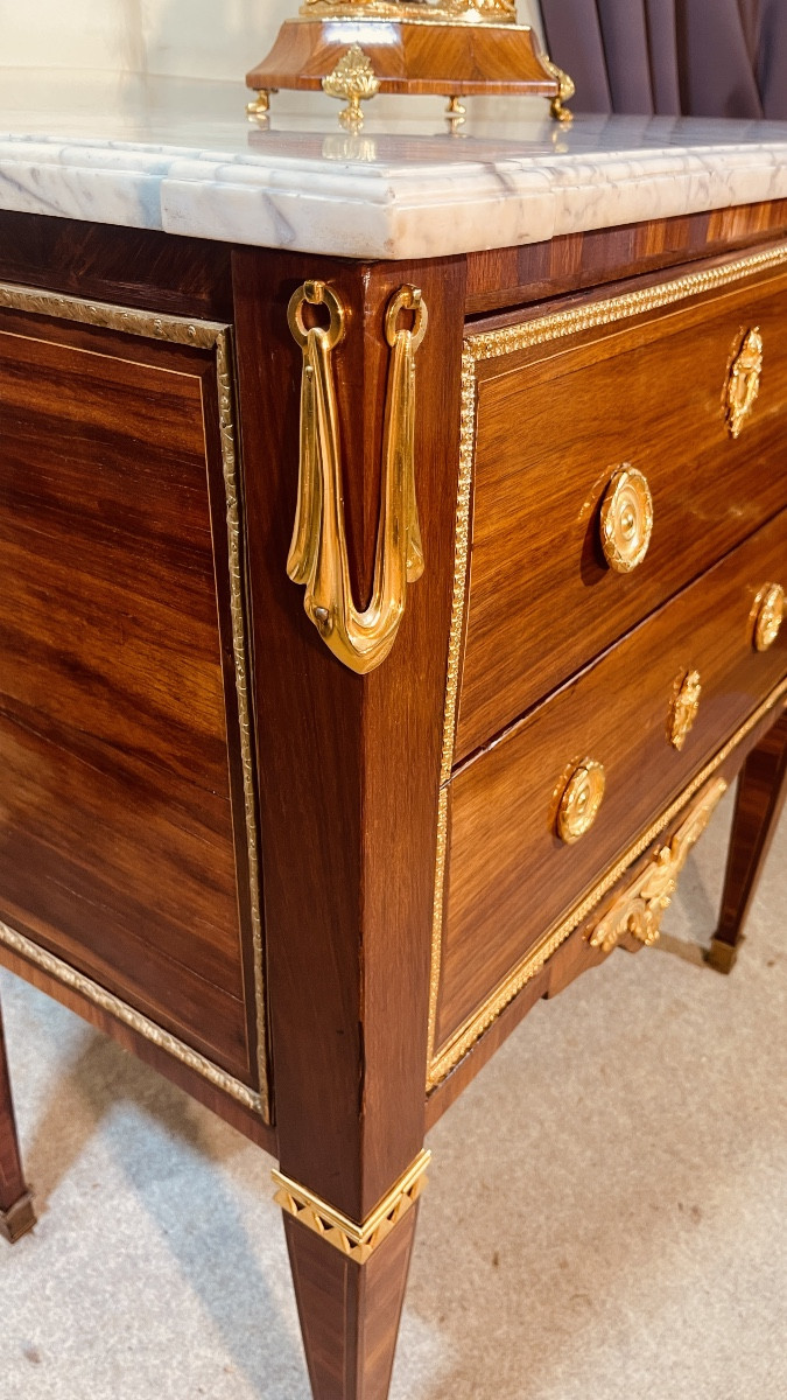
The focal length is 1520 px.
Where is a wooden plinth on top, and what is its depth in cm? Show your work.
Position in the image: (412, 56)
Edge pixels: (269, 54), (563, 76)
Apparent size = sqrt((563 - 269)**2 + (76 - 54)**2) = 295 px
Physical size ~ 20.8 cm
Distance from the camera = focal length * physical size / apparent size = 1520 * 20.8 / 295 = 107.2 cm
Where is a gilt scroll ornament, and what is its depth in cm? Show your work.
Position in the image: (327, 485)
Edge pixels: (335, 293), (357, 671)
Apparent size = sqrt((357 - 335)**2 + (671 - 293)**2) = 379 px
Physical size ~ 19.2 cm
Distance from the camera = focal length * physical size / apparent size = 1520 * 19.2 / 379 = 77.0 cm
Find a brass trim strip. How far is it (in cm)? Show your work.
Position in the image: (244, 694)
Edge pixels: (227, 330), (266, 1120)
Apparent size = sqrt((266 - 227)**2 + (1120 - 330)**2) = 791 px
Physical size ~ 43.1 cm
Distance from the camera = focal length * physical size / apparent size = 1520 * 43.1 / 791 = 82.8 cm
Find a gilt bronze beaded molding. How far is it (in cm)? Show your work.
Position in the image: (343, 1224)
Edge pixels: (286, 1213), (422, 1195)
Apparent size = sqrt((422 - 286)**2 + (1213 - 1195)**2) = 137 px
Physical size ~ 9.3 cm
Distance from the camera = focal length * physical size / apparent size = 1520 * 9.3 / 137 = 103.2 cm
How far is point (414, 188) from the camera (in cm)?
69.9
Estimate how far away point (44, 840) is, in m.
1.09
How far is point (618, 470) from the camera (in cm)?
100.4
